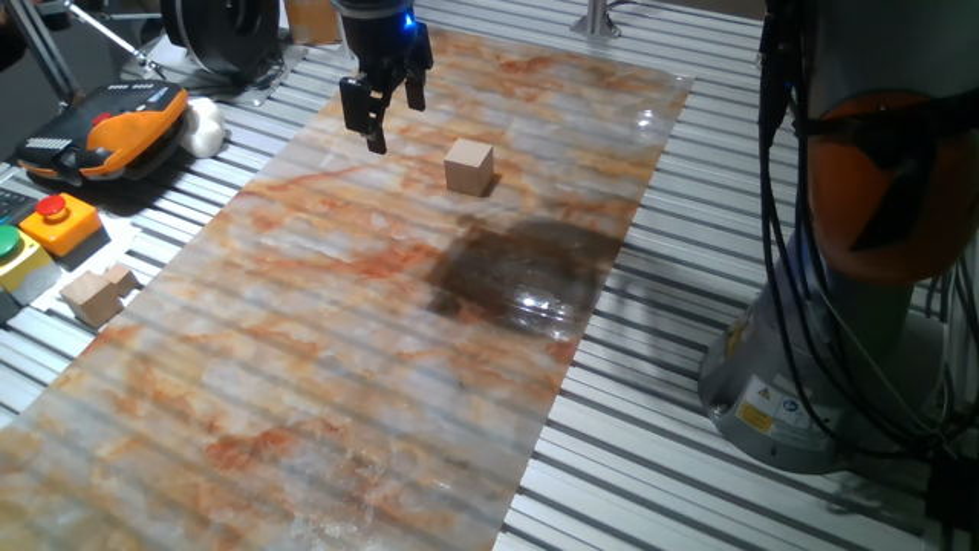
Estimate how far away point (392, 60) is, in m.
0.757
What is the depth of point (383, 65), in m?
0.744
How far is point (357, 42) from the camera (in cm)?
71.7
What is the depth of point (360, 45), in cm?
71.8
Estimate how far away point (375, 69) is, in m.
0.735
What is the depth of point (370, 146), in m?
0.793
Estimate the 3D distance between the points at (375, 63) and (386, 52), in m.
0.020
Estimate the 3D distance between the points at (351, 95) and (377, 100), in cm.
3.8
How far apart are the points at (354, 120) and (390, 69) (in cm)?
6.6
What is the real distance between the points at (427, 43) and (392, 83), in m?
0.084
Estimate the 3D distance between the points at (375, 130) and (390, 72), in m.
0.066
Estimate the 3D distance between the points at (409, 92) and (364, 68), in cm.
11.1
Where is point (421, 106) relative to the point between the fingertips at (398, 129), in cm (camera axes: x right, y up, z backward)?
2.5, 3.1, -1.8
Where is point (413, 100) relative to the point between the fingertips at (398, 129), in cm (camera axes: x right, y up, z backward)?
1.6, 3.9, -1.7
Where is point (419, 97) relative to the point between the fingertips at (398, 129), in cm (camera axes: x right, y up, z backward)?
2.5, 4.0, -0.8
